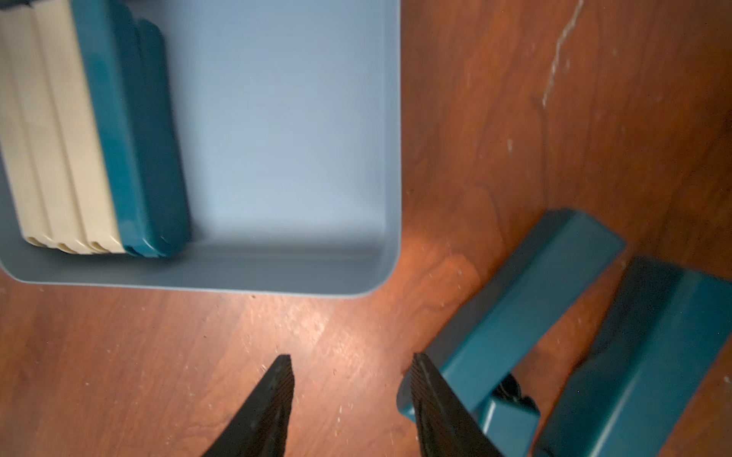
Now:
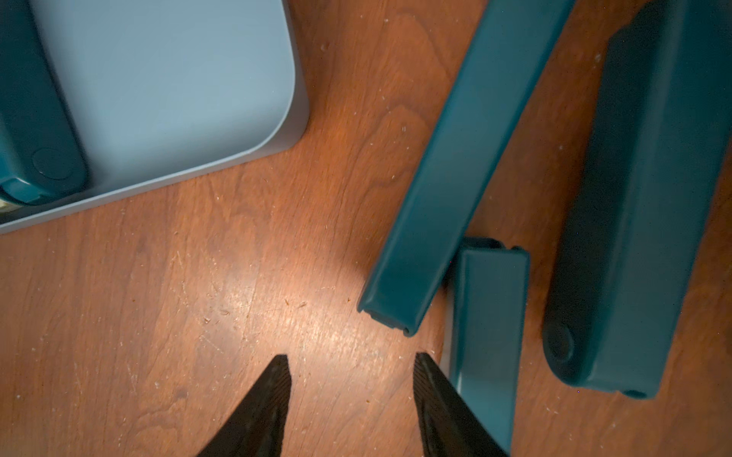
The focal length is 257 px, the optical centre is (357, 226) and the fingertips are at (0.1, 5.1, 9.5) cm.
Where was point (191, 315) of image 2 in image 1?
[251, 362]
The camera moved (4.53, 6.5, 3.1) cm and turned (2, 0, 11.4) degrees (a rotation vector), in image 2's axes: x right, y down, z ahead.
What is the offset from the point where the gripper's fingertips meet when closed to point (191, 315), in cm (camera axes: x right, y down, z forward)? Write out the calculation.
In image 1: (251, 362)
Lens distortion: small
Corrected for the turn = (251, 362) rotated by (-2, 0, -11.4) degrees = (279, 392)
Shift in x = 279 - 191 = 88 px
Pixels from centre = 279 - 357 = -78 px
Depth = (focal length * move right - pixels from centre * move ahead) / shift = (257 * 4.53 - (-78) * 3.1) / 88 = (1164.21 - (-241.8)) / 88 = 1406.01 / 88 = 16.0 cm
Right of the camera ~ -10.4 cm
Down from the camera ~ 5.2 cm
From the fingertips = (right, down, depth) - fingertips = (-10.4, 5.2, 16.0) - (0.1, 5.1, 9.5) = (-10.5, 0.1, 6.5) cm
Is that point where the fingertips would close? no
